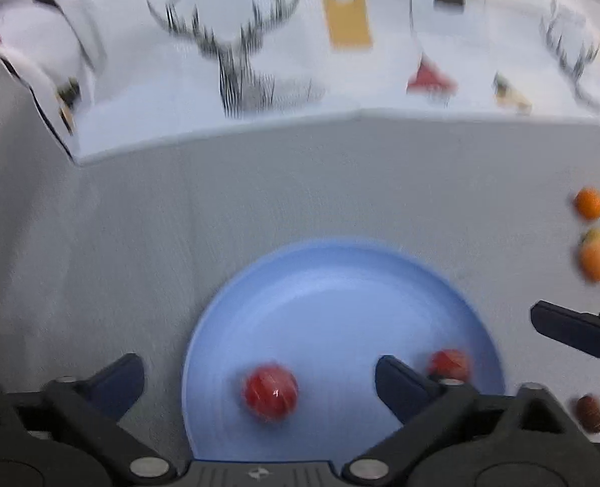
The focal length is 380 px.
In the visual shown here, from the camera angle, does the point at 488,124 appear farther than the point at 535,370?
Yes

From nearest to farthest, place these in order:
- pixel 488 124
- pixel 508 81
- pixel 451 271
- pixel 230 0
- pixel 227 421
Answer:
pixel 227 421 < pixel 451 271 < pixel 230 0 < pixel 488 124 < pixel 508 81

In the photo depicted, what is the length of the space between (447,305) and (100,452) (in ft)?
0.748

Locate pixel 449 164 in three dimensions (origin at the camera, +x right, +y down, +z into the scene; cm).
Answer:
(15.4, -8.1, 35.5)

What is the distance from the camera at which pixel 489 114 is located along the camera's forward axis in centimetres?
42.9

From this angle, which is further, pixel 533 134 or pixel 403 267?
pixel 533 134

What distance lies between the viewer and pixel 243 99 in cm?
39.7

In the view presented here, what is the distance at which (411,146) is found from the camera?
0.368 m

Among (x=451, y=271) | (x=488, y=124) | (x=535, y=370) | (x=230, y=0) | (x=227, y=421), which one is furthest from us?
(x=488, y=124)

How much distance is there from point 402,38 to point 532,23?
10.63 inches

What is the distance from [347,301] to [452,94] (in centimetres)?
35.6

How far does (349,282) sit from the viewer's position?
0.826 ft

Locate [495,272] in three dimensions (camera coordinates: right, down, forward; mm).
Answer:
(161, 21, 276)

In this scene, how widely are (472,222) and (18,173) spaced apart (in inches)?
15.10

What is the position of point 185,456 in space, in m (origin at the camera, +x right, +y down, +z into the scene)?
(-0.063, 0.121, 0.180)

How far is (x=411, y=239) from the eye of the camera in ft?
0.957

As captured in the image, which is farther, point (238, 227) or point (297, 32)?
point (297, 32)

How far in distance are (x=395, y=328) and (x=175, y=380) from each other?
0.474ft

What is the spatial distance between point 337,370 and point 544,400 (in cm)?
15.2

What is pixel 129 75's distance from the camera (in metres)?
0.375

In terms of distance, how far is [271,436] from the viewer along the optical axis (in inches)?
7.47

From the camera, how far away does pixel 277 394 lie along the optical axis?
0.189 m

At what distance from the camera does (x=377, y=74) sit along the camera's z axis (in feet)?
1.431
